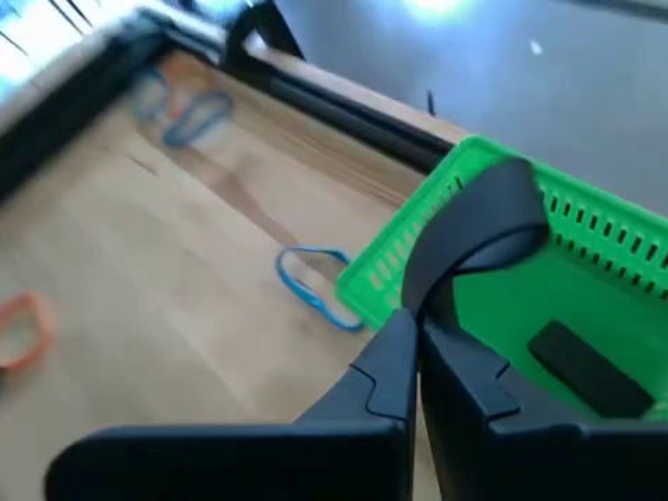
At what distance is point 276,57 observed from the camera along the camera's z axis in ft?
1.29

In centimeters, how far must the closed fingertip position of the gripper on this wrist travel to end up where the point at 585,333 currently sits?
15.2

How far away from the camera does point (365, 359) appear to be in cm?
7.5

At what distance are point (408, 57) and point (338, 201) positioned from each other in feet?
4.88

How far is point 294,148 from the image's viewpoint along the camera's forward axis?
1.170 ft

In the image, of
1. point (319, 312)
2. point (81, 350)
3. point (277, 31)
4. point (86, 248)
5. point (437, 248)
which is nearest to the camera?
point (437, 248)

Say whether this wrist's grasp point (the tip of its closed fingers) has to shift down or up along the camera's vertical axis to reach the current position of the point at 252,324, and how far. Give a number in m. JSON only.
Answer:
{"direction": "down", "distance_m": 0.029}

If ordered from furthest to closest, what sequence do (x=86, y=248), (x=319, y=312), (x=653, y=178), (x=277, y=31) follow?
(x=653, y=178) > (x=277, y=31) > (x=86, y=248) > (x=319, y=312)

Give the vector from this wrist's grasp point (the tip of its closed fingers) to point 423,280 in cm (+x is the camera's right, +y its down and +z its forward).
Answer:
(-0.2, -1.2, -0.9)

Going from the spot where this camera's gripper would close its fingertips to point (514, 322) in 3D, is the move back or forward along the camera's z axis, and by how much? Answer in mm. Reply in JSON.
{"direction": "forward", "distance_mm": 124}

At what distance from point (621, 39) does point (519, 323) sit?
1.53 meters

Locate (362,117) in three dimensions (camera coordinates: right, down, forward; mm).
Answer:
(21, -95, 322)

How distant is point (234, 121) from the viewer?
1.305ft

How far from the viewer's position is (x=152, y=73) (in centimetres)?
47.4

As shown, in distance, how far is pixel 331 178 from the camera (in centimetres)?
32.9

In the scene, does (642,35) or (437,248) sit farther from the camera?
(642,35)

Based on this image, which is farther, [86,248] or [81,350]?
[86,248]

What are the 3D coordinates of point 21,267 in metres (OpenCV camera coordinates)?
(-0.257, 0.014, 0.399)

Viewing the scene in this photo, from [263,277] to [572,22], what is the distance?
1602 mm

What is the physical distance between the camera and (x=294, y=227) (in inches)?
12.57

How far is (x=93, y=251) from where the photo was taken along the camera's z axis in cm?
37.8

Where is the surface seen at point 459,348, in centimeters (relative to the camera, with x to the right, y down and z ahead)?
(2.2, 1.7, 7.8)

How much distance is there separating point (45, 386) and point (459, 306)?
0.29 metres

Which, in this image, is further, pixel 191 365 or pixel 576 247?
pixel 191 365

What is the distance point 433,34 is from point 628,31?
647 millimetres

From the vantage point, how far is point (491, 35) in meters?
1.53

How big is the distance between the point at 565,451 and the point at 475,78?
5.257ft
